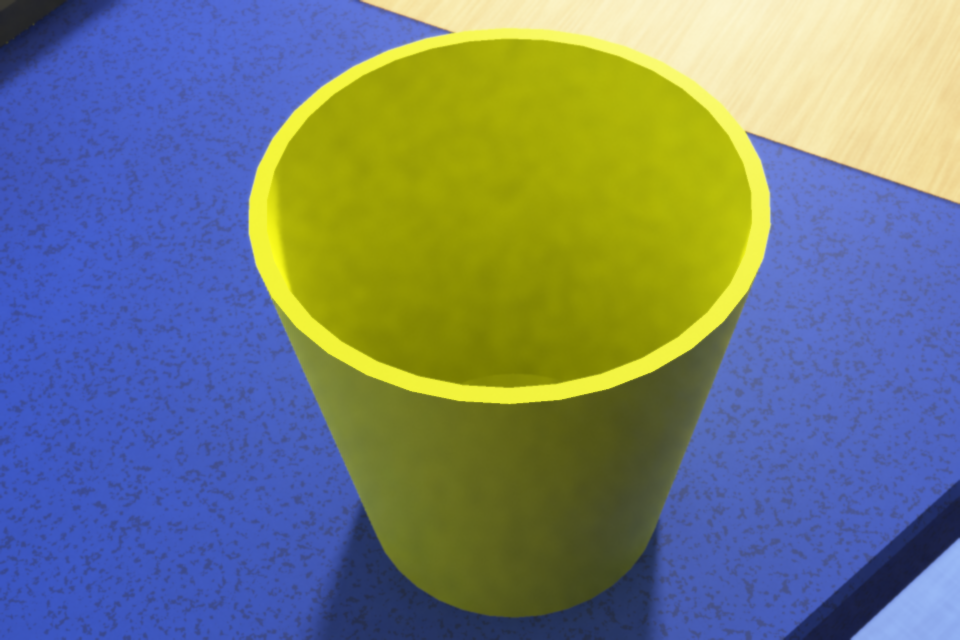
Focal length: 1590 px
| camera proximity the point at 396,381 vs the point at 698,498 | The point at 396,381 |
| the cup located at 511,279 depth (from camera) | 13.1 in |
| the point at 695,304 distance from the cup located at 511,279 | 1.9 in |
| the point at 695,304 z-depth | 11.8 in |
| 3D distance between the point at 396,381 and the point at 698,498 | 4.4 in |
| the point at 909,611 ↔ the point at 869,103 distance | 32.9 in |
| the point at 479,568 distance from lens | 11.7 in |
